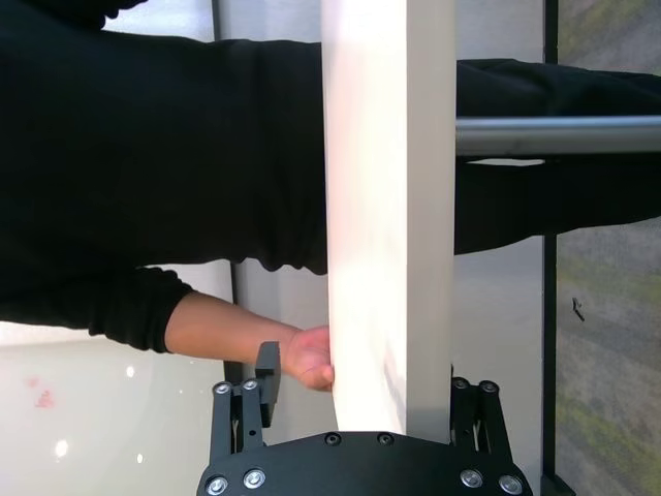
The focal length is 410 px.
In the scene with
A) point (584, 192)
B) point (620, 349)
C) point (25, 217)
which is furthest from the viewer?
point (620, 349)

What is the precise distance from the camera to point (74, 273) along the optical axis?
553 mm

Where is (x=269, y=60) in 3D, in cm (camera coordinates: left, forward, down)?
(8.0, 56.6, -26.9)

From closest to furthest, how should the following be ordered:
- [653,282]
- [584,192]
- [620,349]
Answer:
[584,192]
[653,282]
[620,349]

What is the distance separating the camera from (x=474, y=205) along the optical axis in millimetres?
651

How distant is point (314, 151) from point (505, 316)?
1013 millimetres

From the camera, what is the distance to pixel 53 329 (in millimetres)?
1119

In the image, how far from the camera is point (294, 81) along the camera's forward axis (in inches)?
22.01

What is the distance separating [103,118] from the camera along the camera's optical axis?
486 mm

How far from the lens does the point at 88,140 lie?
484mm

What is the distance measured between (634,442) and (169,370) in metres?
1.264

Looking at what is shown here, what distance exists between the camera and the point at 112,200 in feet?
1.688

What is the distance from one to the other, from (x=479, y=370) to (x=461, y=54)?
0.985m

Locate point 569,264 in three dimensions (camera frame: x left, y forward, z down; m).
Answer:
(-0.739, 1.219, 0.035)

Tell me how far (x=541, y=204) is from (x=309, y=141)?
0.403m

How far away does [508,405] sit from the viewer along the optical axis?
1.341 m

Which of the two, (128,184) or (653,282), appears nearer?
(128,184)

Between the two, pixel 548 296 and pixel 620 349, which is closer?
pixel 620 349

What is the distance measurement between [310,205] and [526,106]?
0.362 meters

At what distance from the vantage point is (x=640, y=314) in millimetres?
983

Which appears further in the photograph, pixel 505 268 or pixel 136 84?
pixel 505 268

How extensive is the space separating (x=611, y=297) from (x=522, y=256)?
281 millimetres

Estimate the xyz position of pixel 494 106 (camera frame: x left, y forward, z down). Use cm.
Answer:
(-25.3, 60.5, -21.9)
